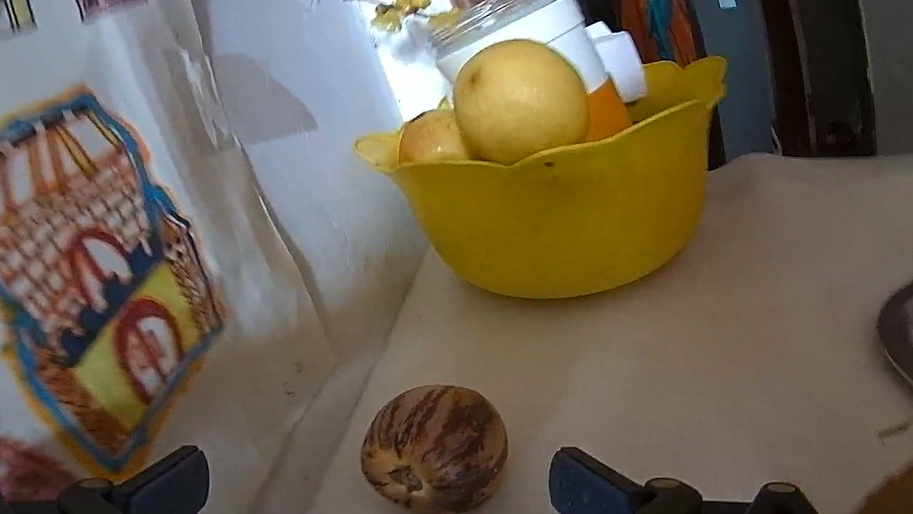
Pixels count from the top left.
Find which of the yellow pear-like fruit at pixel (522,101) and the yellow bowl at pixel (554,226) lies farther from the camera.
The yellow bowl
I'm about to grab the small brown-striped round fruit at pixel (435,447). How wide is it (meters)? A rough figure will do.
0.05 meters
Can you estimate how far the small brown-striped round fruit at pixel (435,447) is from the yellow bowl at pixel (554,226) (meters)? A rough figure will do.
0.12 meters
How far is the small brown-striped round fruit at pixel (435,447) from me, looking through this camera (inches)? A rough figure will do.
7 inches
